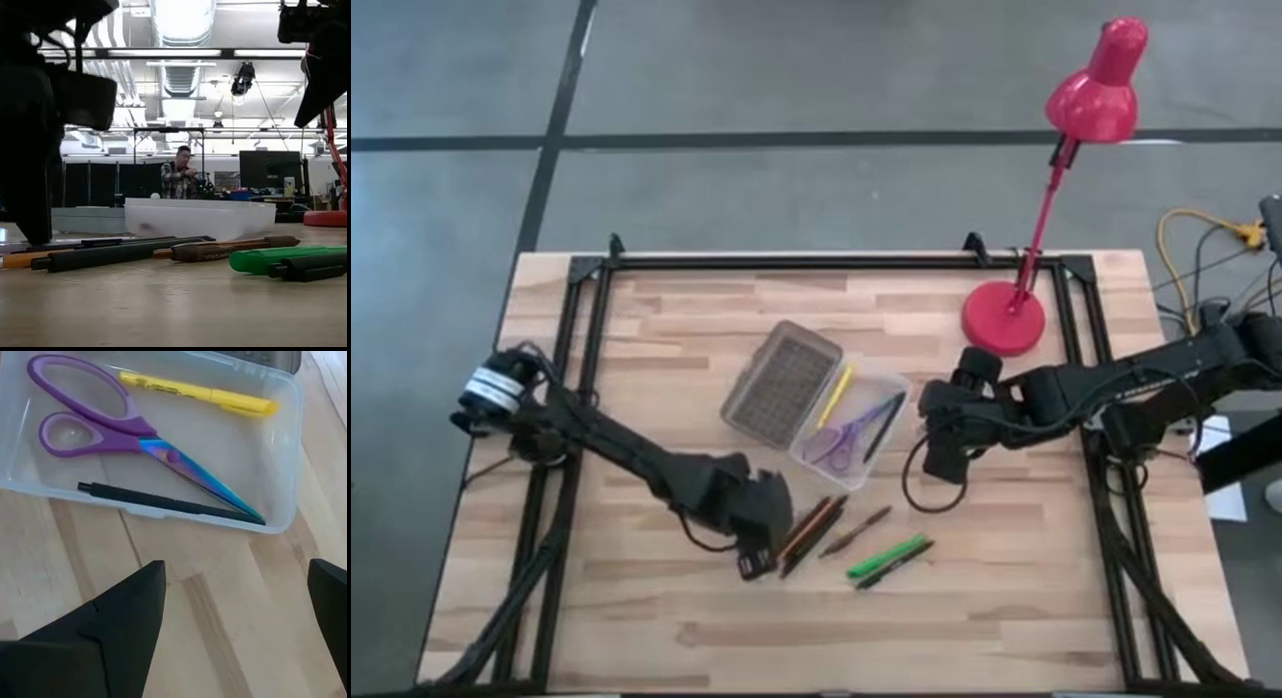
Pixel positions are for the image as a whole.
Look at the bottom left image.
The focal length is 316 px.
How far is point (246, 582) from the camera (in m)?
0.251
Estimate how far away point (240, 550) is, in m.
0.255
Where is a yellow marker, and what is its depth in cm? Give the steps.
Location: (197, 392)
Edge pixels: (118, 379), (276, 412)
Apparent span = √((276 − 118)² + (412 − 379)²) = 161 px
Physical span ≈ 13.3 cm
Distance from the camera = focal length × physical span / apparent span = 316 × 13.3 / 161 = 26.1 cm
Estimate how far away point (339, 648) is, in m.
0.088
